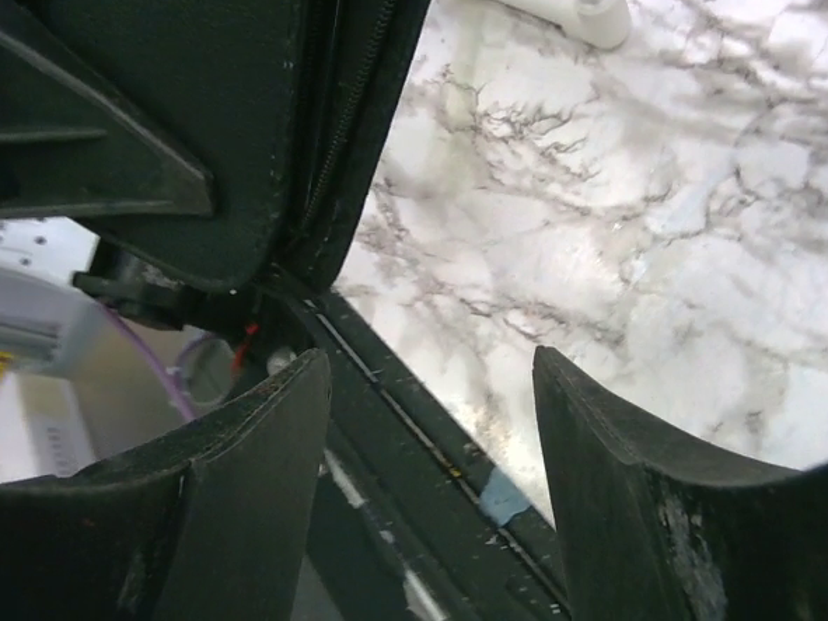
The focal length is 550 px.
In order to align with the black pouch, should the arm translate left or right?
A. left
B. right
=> A. left
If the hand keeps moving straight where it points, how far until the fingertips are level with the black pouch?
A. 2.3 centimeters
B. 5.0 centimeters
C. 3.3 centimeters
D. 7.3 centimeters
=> B. 5.0 centimeters
